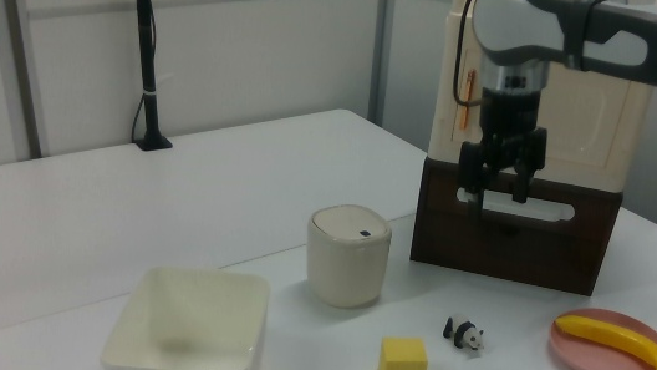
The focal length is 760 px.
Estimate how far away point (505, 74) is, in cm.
93.1
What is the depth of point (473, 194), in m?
1.011
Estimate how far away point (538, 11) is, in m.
0.761
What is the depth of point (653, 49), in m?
0.684
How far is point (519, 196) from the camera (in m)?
1.080
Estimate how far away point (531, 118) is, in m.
0.972
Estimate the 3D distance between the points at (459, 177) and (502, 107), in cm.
10.3
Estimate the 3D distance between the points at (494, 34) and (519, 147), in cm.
23.3
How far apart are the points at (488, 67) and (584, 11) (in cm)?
22.5
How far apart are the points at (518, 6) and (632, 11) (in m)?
0.119
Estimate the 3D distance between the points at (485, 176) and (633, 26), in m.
0.329
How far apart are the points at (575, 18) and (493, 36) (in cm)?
9.7
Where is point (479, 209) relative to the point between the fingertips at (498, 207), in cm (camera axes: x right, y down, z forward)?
-3.2, 0.8, -4.0
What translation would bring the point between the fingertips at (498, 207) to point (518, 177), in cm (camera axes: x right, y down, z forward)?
3.0, -4.4, 1.2
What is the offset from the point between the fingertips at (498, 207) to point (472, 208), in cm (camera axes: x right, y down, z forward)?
-4.2, 0.6, -3.9
